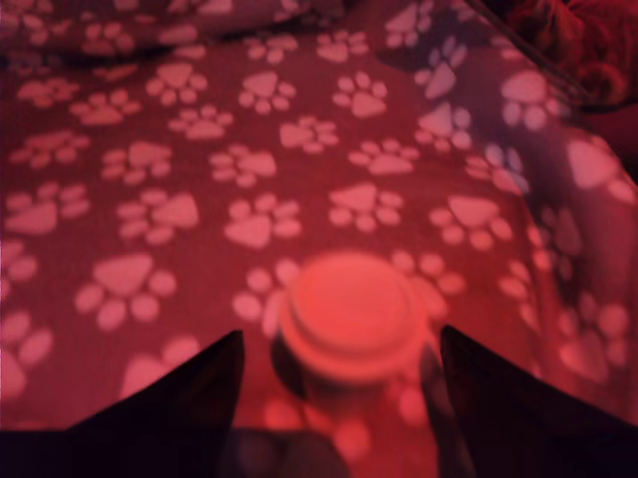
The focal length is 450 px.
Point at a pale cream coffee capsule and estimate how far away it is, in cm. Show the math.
Location: (353, 318)
Edge pixels: (311, 261), (391, 375)
Apparent size = sqrt((391 - 311)**2 + (375 - 261)**2) = 139 px
Real size ~ 3.4 cm
Depth = focal length * real size / apparent size = 450 * 3.4 / 139 = 11.0 cm
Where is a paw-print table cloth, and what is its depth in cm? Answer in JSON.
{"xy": [197, 144], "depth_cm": 22.6}
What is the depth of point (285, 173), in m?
0.212
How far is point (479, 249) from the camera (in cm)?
17.9
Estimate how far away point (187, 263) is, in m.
0.168
